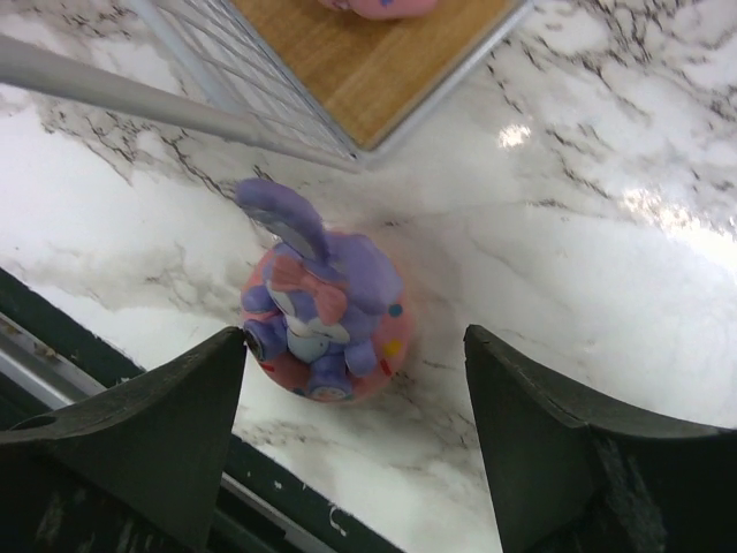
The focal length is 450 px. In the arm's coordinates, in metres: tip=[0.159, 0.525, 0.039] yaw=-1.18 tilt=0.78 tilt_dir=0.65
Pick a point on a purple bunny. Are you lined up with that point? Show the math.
Purple bunny: at (331, 285)
Where the gripper would land if it went straight down: (353, 338)
Gap right in the picture ≈ 0.002 m
Gap up in the picture ≈ 0.021 m
Picture right, in the arm's axes = (cos(yaw), sin(yaw)) = (cos(-1.18), sin(-1.18)) = (0.381, -0.925)
Picture up, in the arm's axes = (-sin(yaw), cos(yaw)) = (0.925, 0.381)
Move = gap right · picture right + gap up · picture up = 0.002 · (0.381, -0.925) + 0.021 · (0.925, 0.381) = (0.020, 0.006) m
New position = tip + move = (0.159, 0.525) + (0.020, 0.006) = (0.179, 0.531) m
Distance to move = √(0.020² + 0.006²) = 0.021 m
Lined up (within 0.02 m)? 0.021 ≥ 0.02, so no
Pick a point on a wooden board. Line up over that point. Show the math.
Wooden board: at (370, 72)
Where the gripper would land if it went straight down: (353, 338)
Gap right in the picture ≈ 0.006 m
Gap up in the picture ≈ 0.085 m
Picture right, in the arm's axes = (cos(yaw), sin(yaw)) = (cos(-1.18), sin(-1.18)) = (0.381, -0.925)
Picture up, in the arm's axes = (-sin(yaw), cos(yaw)) = (0.925, 0.381)
Move = gap right · picture right + gap up · picture up = 0.006 · (0.381, -0.925) + 0.085 · (0.925, 0.381) = (0.081, 0.027) m
New position = tip + move = (0.159, 0.525) + (0.081, 0.027) = (0.240, 0.552) m
Distance to move = √(0.081² + 0.027²) = 0.085 m
Lined up before moving (within 0.02 m)? 0.085 ≥ 0.02, so no
